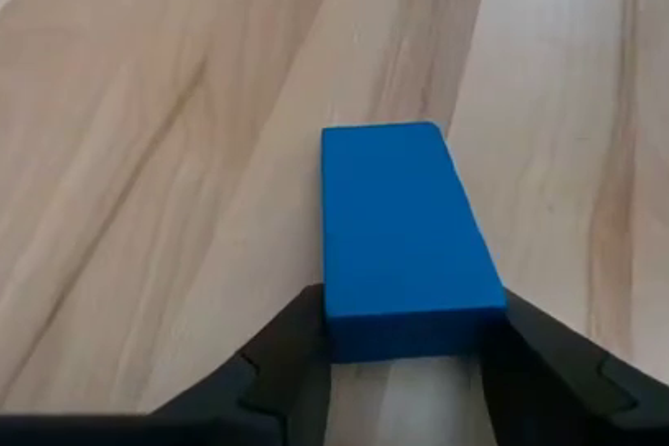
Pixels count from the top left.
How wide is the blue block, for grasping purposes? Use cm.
2.9 cm.
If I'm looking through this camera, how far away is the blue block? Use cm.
9.1 cm.
